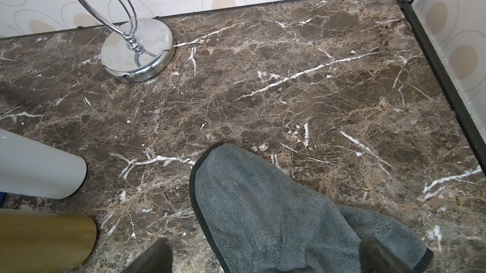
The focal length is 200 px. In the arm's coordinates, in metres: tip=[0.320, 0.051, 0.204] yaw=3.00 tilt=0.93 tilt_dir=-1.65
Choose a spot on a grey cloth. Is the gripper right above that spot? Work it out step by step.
Grey cloth: at (283, 240)
Where the gripper would land: (278, 242)
Gap right in the picture ~ 0.007 m
Gap up in the picture ~ 0.002 m
Picture right, in the arm's axes = (cos(yaw), sin(yaw)) = (cos(3.00), sin(3.00)) = (-0.990, 0.141)
Picture up, in the arm's axes = (-sin(yaw), cos(yaw)) = (-0.141, -0.990)
Move = gap right * picture right + gap up * picture up = 0.007 * (-0.990, 0.141) + 0.002 * (-0.141, -0.990) = (-0.007, -0.001) m
New position = tip + move = (0.320, 0.051) + (-0.007, -0.001) = (0.313, 0.050) m
Distance to move = sqrt((-0.007)**2 + (-0.001)**2) = 0.007 m
Lined up (within 0.02 m)? 0.007 < 0.02, so yes
